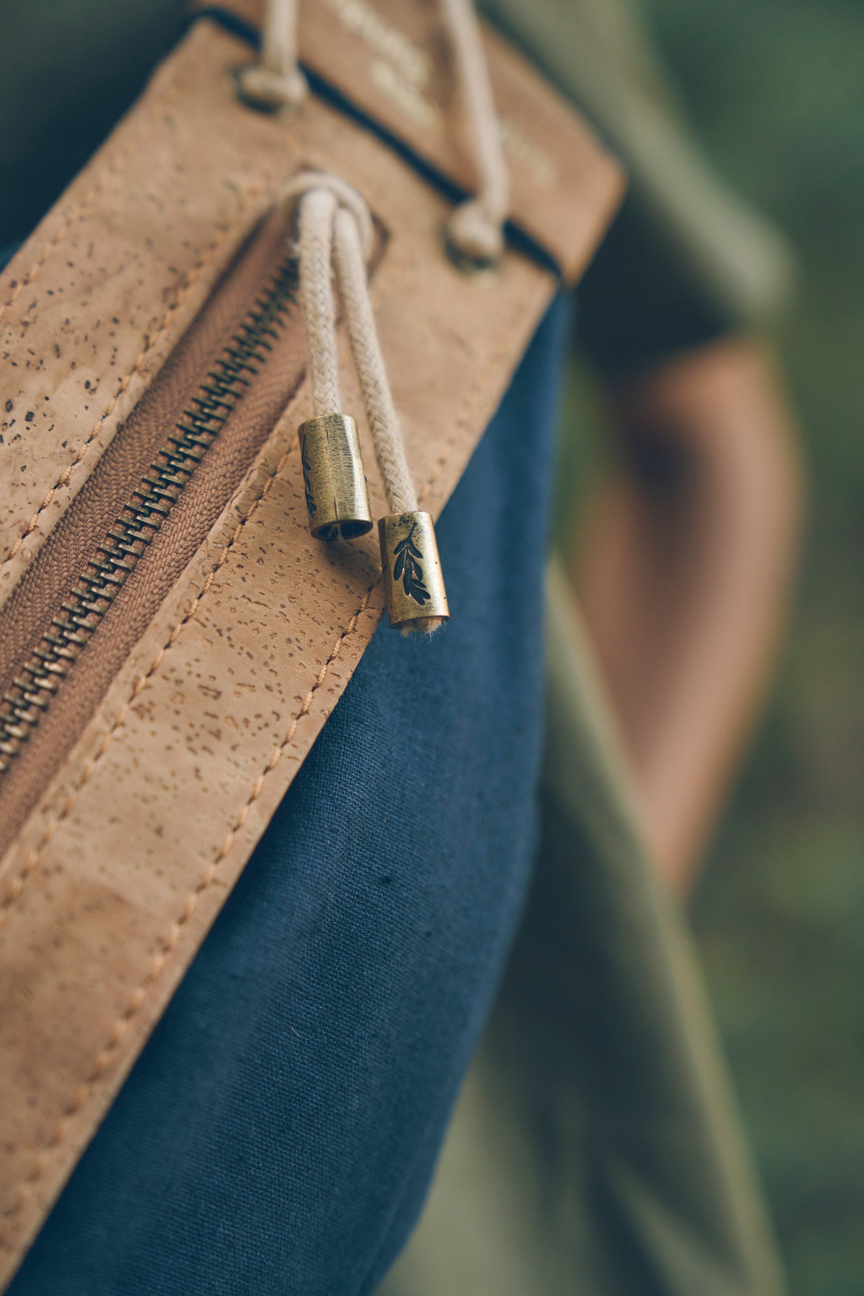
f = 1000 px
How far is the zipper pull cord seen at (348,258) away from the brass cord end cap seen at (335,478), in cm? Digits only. 3.4
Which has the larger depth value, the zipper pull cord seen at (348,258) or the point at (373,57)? point at (373,57)
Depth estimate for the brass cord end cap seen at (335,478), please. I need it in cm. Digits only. 12.6
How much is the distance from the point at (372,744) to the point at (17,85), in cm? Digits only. 11.9
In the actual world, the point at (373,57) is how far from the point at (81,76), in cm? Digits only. 4.8
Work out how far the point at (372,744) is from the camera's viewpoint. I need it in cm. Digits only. 13.8
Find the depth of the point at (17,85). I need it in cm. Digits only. 15.9
